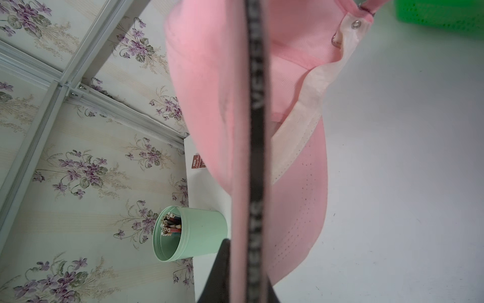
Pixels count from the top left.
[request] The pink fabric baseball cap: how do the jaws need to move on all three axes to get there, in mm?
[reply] Shift 75 mm to the right, 82 mm up and 126 mm forward.
